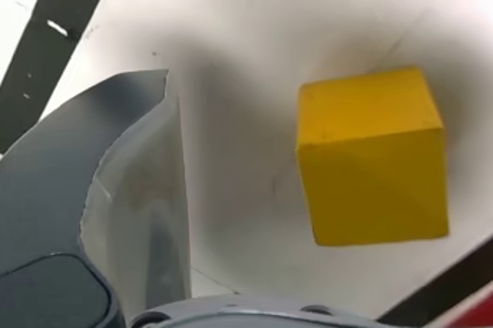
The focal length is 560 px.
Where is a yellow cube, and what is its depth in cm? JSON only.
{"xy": [370, 136], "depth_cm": 15.5}
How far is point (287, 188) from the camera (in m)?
0.220
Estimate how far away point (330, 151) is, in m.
0.160
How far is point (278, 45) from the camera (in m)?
0.190
